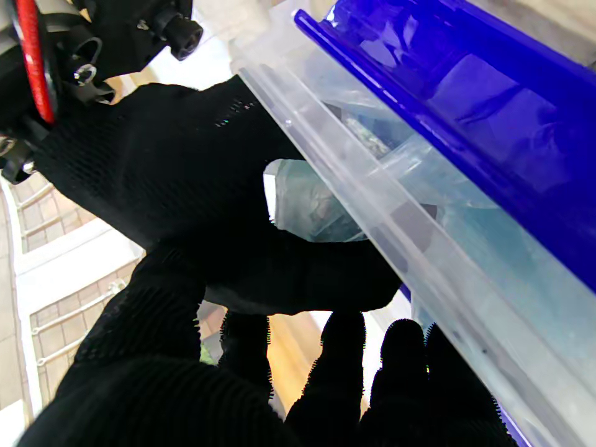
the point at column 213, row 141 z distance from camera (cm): 11
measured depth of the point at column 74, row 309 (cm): 47
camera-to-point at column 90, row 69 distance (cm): 13
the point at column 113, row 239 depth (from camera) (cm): 53
